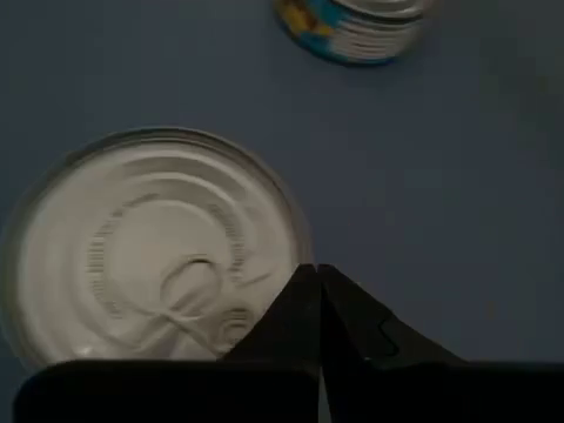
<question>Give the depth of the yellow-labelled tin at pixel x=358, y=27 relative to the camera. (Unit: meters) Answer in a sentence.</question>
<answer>From the lens, the yellow-labelled tin at pixel x=358, y=27 is about 0.18 meters away.</answer>
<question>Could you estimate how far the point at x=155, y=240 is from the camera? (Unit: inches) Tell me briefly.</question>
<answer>The point at x=155, y=240 is at a depth of 5 inches.</answer>
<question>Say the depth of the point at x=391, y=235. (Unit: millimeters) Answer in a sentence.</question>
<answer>The range from the camera to the point at x=391, y=235 is 169 millimeters.</answer>
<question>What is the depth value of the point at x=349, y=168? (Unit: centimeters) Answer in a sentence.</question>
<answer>Looking through the camera, the point at x=349, y=168 is about 18 centimeters away.</answer>
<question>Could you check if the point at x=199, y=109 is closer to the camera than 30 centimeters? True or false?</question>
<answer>True</answer>
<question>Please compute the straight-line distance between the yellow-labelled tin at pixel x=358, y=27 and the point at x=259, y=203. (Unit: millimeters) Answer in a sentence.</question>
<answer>The 3D distance between the yellow-labelled tin at pixel x=358, y=27 and the point at x=259, y=203 comes to 108 millimeters.</answer>
